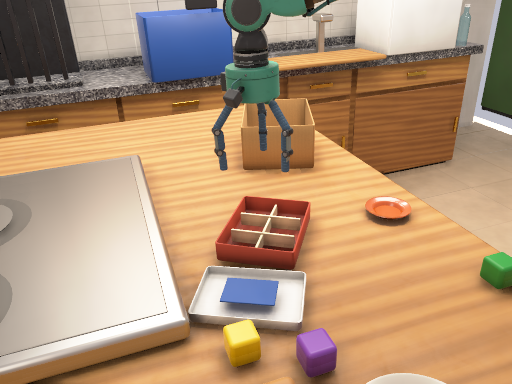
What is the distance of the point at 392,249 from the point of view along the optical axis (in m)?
0.93

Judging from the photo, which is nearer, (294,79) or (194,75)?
(194,75)

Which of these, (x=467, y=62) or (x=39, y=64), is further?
(x=467, y=62)

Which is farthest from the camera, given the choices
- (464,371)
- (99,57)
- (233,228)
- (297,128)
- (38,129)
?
(99,57)

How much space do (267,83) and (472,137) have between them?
378.8 centimetres

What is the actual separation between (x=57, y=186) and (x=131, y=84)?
1.35m

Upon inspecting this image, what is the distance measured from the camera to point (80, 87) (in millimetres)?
2372

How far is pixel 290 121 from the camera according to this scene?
1566mm

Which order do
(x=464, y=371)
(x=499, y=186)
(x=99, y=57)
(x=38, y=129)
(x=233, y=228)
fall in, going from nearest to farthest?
(x=464, y=371)
(x=233, y=228)
(x=38, y=129)
(x=99, y=57)
(x=499, y=186)

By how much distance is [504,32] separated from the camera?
149.55 inches

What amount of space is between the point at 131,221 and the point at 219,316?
0.37 meters

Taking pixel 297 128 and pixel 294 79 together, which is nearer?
pixel 297 128

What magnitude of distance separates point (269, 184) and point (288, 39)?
7.396 ft

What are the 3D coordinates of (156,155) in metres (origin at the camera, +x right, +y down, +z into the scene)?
(-0.341, -0.125, 1.480)

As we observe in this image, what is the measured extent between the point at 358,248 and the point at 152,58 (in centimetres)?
180.6

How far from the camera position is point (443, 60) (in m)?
3.05

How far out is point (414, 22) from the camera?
2.78m

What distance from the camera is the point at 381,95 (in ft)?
9.84

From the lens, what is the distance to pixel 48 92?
2297mm

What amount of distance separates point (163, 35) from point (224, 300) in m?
1.89

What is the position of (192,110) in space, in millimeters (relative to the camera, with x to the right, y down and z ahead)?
(-382, -490, 2597)

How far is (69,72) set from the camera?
8.512 feet

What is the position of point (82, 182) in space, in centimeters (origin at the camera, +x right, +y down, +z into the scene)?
(-48.1, -2.6, 119.6)
